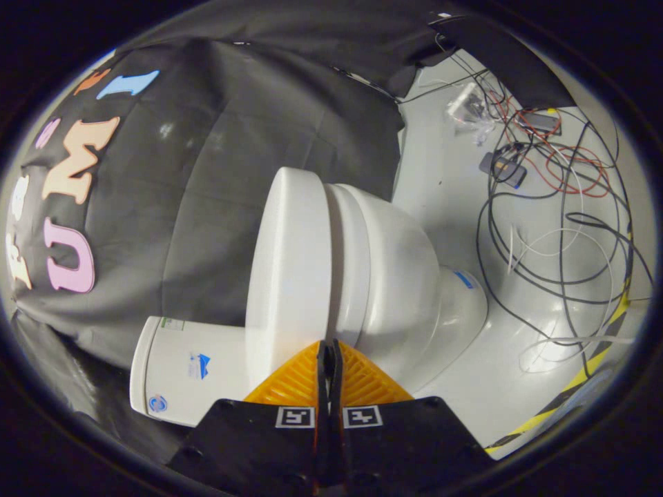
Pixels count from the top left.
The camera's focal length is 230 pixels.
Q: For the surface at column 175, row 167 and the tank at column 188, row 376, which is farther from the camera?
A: surface at column 175, row 167
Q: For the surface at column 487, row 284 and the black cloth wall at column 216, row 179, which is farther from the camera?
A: black cloth wall at column 216, row 179
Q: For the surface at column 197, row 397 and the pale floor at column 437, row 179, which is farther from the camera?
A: pale floor at column 437, row 179
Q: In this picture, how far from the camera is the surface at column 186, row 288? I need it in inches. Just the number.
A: 24.0
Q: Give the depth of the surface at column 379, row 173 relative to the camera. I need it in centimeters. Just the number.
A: 79.5
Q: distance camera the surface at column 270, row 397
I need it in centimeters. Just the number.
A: 7.5
